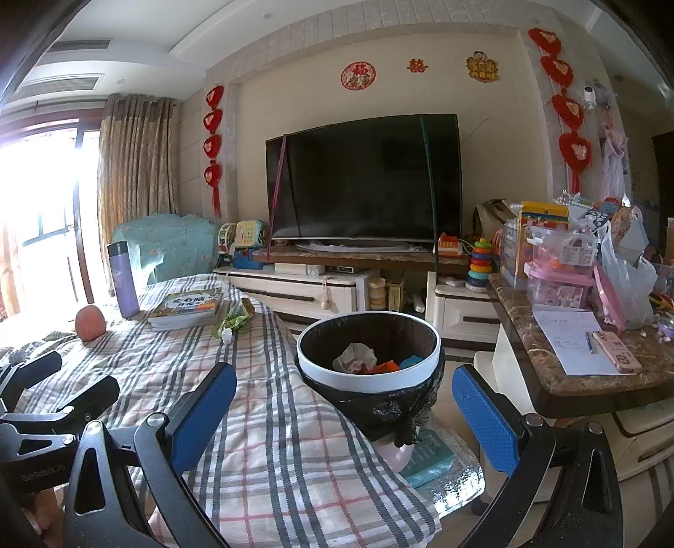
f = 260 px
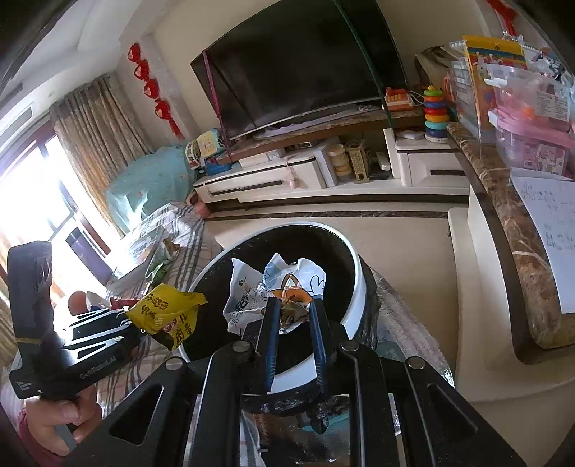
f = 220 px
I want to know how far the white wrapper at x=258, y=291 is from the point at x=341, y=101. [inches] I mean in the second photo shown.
45.4 inches
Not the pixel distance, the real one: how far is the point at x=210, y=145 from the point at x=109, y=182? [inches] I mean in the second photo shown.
57.5 inches
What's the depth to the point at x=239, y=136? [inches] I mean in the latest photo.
54.3 inches
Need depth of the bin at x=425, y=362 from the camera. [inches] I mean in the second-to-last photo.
11.2 inches
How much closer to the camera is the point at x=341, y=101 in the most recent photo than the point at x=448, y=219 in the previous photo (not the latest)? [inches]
10.3 inches
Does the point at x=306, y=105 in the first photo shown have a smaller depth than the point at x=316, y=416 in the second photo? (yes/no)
no
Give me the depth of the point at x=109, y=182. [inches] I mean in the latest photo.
69.7 inches
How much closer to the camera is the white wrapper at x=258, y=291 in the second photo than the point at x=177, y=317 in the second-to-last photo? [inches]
12.7 inches
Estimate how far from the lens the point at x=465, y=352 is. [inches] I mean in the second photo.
13.9 inches
